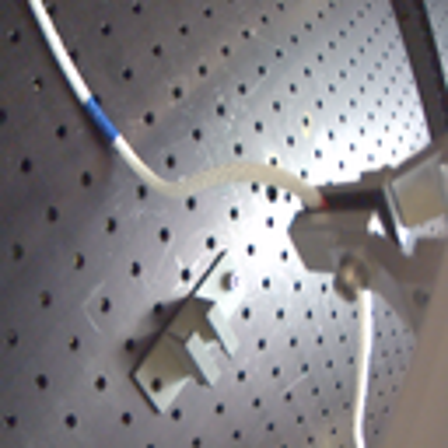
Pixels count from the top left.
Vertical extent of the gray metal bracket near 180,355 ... 2.8 centimetres
